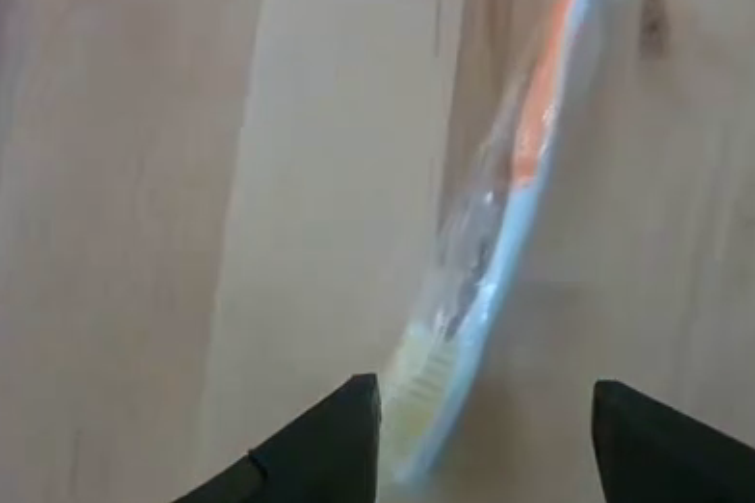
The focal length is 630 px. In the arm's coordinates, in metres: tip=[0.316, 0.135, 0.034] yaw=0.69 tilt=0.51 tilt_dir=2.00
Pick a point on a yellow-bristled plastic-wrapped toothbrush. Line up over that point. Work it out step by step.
Yellow-bristled plastic-wrapped toothbrush: pixel (428, 376)
Where the gripper would land: (468, 402)
Gap right in the image ≈ -0.008 m
Gap up in the image ≈ 0.006 m
Image right, in the arm's axes = (cos(yaw), sin(yaw)) = (cos(0.69), sin(0.69)) = (0.771, 0.637)
Image up, in the arm's axes = (-sin(yaw), cos(yaw)) = (-0.637, 0.771)
Move = gap right × image right + gap up × image up = -0.008 × (0.771, 0.637) + 0.006 × (-0.637, 0.771) = (-0.010, 0.000) m
New position = tip + move = (0.316, 0.135) + (-0.010, 0.000) = (0.306, 0.135) m
Distance to move = √((-0.010)² + 0.000²) = 0.010 m
Lined up already (within 0.02 m)? 0.010 < 0.02, so yes
